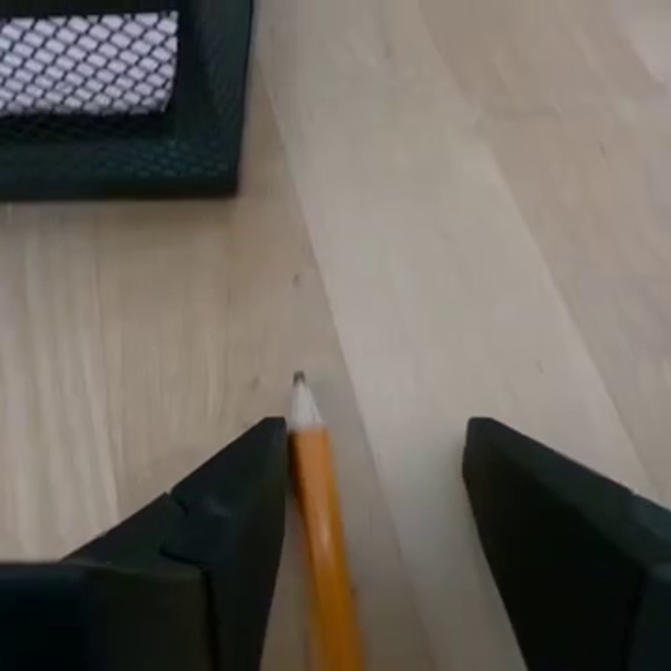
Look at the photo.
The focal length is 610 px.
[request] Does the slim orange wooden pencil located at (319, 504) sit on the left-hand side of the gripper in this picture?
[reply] Yes.
